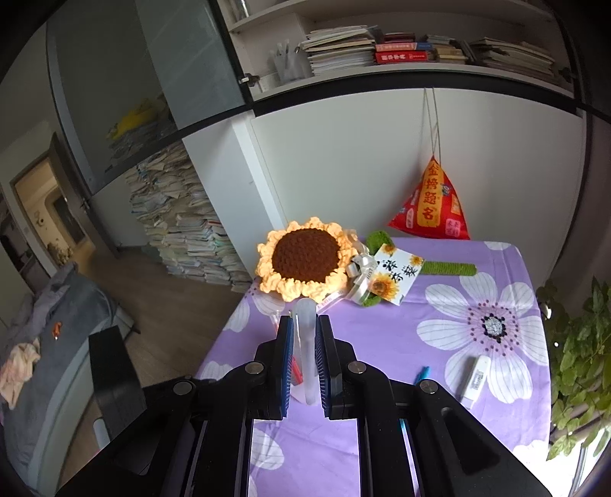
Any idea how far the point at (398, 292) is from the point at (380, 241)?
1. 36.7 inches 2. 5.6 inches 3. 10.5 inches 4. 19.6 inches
2.
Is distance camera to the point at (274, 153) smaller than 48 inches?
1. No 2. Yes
2.
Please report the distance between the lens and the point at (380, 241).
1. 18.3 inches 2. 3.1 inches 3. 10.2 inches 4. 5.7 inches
1.
